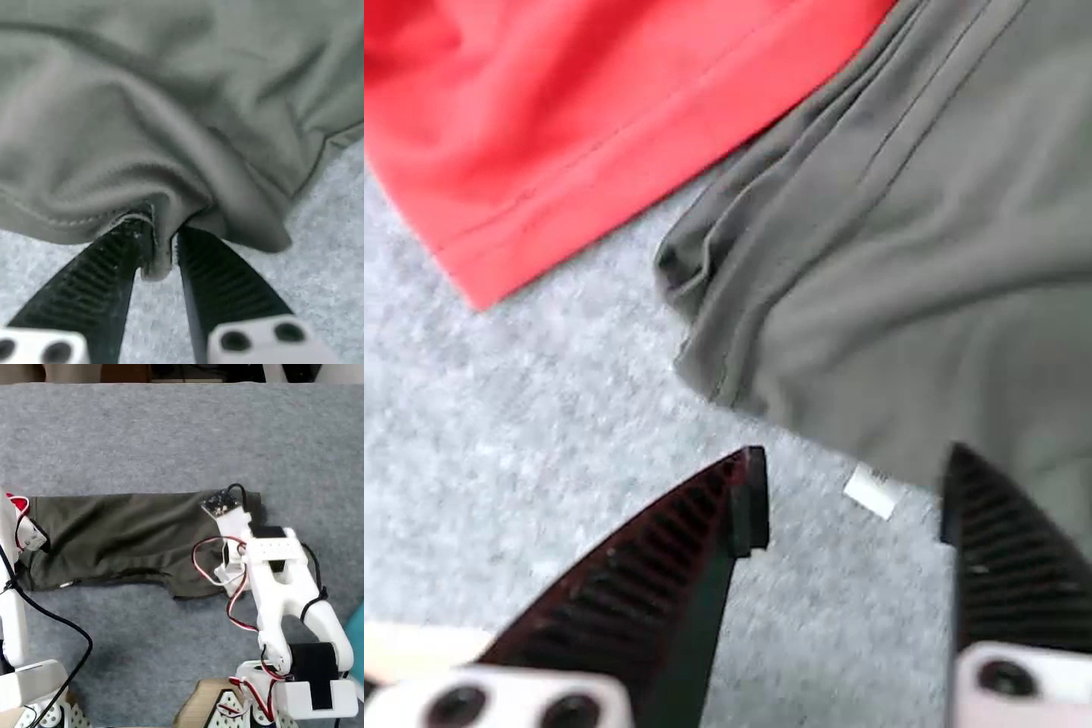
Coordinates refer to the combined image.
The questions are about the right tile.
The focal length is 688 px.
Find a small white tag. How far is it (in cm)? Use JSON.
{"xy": [868, 490], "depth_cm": 21.0}
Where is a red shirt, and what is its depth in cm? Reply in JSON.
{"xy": [585, 106], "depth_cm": 15.2}
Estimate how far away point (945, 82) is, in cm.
16.3
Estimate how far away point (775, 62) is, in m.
0.150
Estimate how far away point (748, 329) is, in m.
0.187
